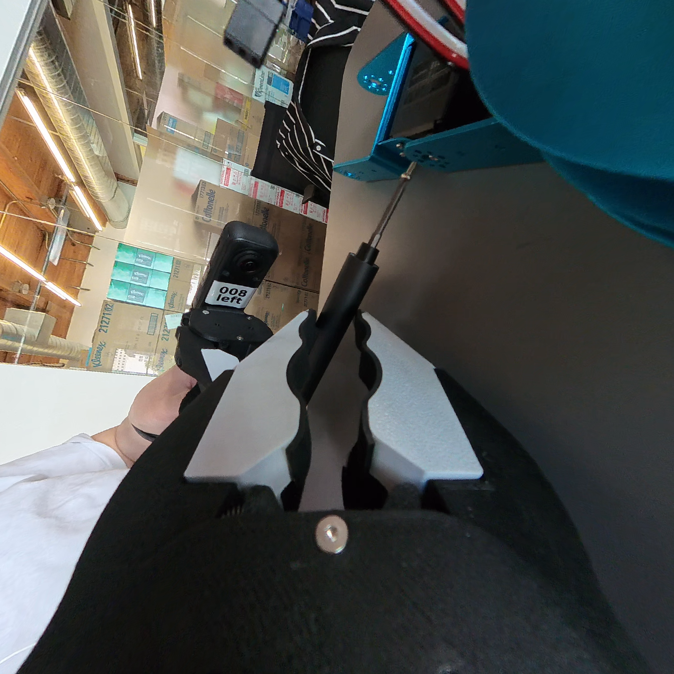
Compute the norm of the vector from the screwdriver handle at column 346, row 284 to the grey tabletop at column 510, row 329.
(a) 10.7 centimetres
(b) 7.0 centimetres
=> b
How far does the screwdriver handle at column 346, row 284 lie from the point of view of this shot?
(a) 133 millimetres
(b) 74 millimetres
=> a
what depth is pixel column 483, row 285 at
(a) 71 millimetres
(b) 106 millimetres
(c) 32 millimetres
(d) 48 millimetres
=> b
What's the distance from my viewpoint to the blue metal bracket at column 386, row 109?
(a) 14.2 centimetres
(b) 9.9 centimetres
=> a
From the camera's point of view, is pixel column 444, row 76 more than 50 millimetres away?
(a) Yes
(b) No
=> a
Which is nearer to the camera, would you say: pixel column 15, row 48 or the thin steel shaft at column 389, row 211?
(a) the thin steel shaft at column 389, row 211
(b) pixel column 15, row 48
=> a
